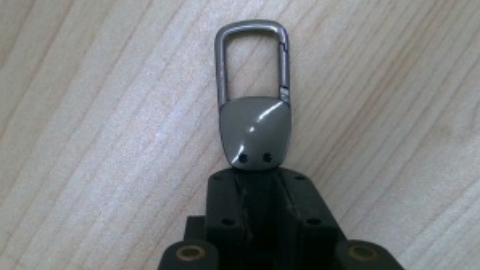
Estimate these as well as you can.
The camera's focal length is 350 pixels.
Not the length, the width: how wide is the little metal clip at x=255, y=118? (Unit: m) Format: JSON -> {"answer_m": 0.020}
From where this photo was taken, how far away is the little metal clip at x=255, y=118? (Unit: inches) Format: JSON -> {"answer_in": 3.3}
